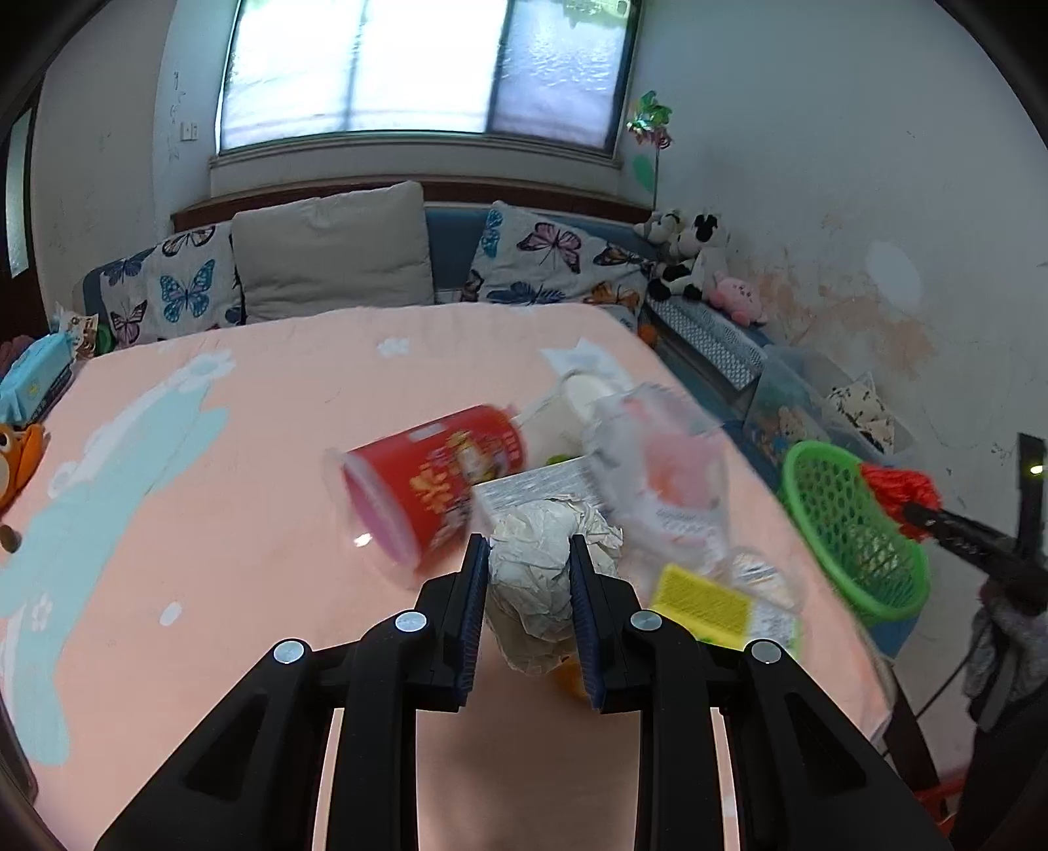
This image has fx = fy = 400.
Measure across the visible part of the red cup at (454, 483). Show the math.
Real size ≈ 11.7 cm
Edge pixels: (359, 519), (523, 458)
Apparent size = √((523 - 359)² + (519 - 458)²) = 175 px
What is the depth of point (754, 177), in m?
0.989
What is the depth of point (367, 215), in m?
0.925
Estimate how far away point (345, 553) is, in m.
0.244
